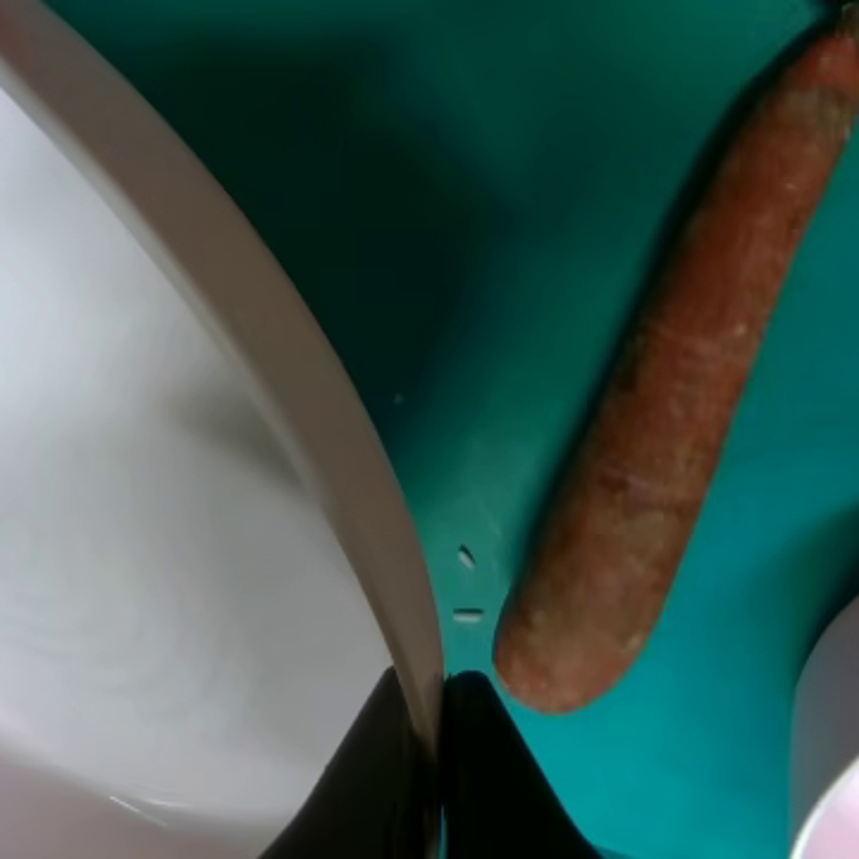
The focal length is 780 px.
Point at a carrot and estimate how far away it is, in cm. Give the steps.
Pixel: (585, 604)
Endpoints: (635, 327), (746, 376)
Size in pixels = √((746 − 635)² + (376 − 327)²) = 121 px
Real size ≈ 2.0 cm
Depth = focal length × real size / size in pixels = 780 × 2.0 / 121 = 12.9 cm
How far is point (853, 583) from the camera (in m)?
0.157
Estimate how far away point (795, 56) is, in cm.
11.6
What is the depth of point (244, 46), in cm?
13.6
